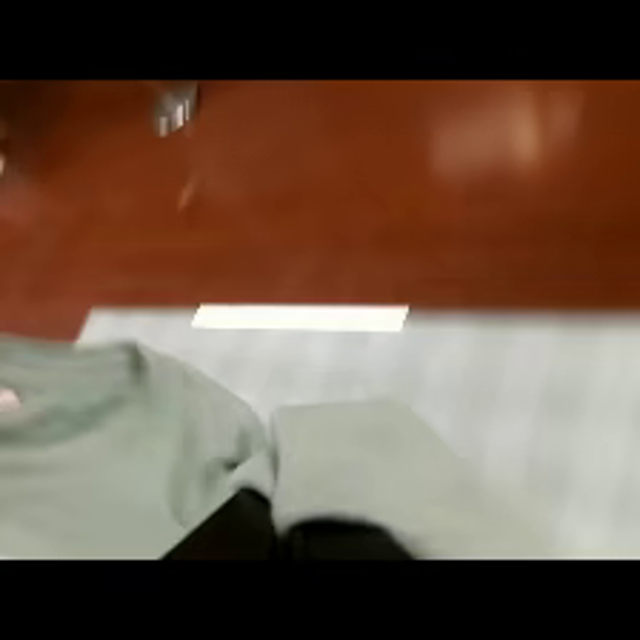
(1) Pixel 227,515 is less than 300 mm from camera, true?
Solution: yes
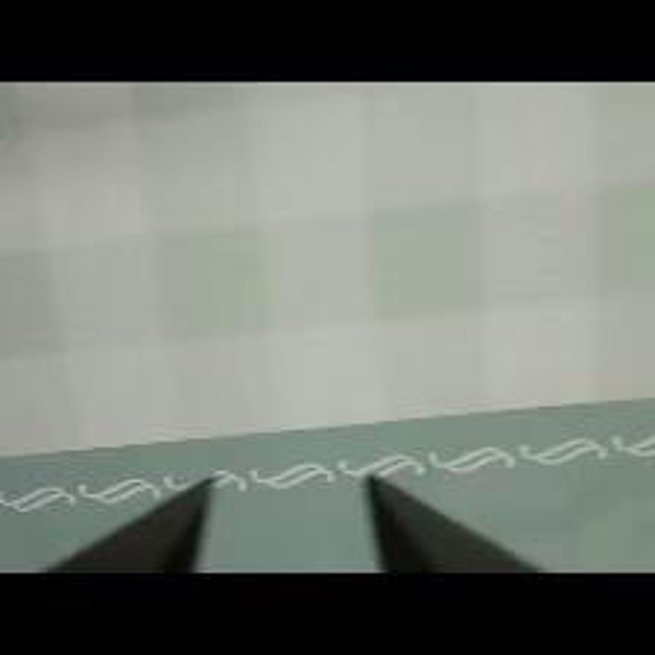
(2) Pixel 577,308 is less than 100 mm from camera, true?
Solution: no
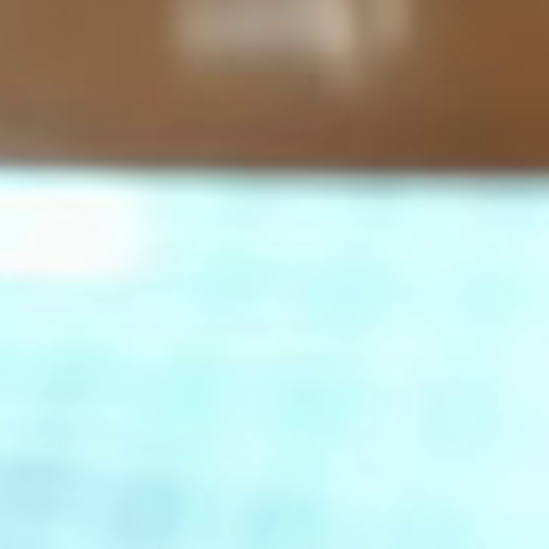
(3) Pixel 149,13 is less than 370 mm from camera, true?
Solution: no
